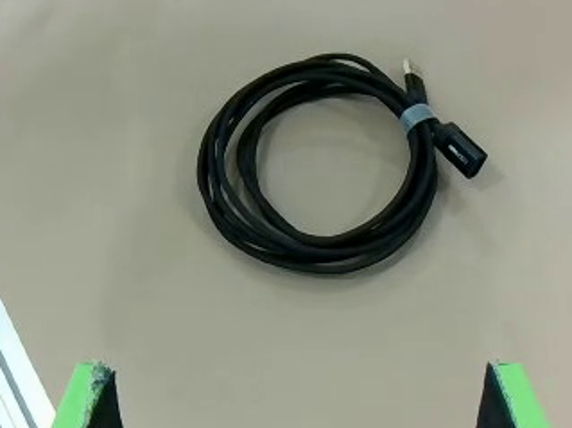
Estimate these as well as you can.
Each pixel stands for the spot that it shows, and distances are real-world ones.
distance from point (146, 102) to point (355, 171) is roughly 147 millimeters
Given point (36, 402) and point (355, 171), the farther one from the lens is point (36, 402).
The actual distance between point (445, 230) and point (36, 402) is close to 354 millimeters.
From the lens, point (146, 102) is about 417 millimeters away.
Straight-line distance, point (101, 237) to point (386, 235): 169 millimeters.
